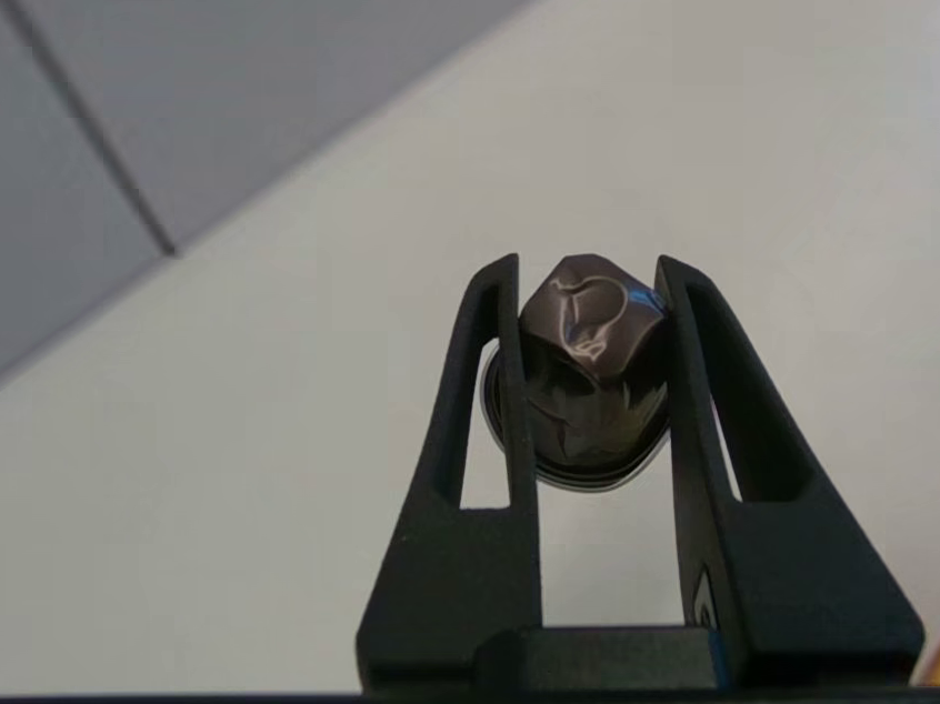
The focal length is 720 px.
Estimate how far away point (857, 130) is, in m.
0.336
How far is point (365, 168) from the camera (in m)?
0.340
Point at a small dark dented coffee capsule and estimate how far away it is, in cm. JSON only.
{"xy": [591, 317], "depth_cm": 10.7}
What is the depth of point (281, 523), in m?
0.228
